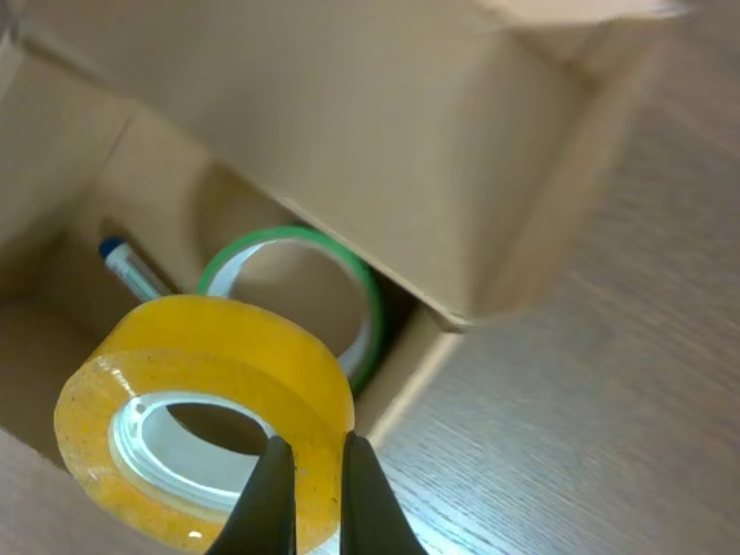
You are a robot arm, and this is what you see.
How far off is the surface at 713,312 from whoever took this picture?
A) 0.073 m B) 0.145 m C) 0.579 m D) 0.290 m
D
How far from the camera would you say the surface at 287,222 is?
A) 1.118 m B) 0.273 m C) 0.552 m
B
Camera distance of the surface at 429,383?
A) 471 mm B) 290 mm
B
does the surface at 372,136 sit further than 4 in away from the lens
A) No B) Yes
B
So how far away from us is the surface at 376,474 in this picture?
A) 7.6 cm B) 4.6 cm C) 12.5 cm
A
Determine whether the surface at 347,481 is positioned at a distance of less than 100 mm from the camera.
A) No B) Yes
B
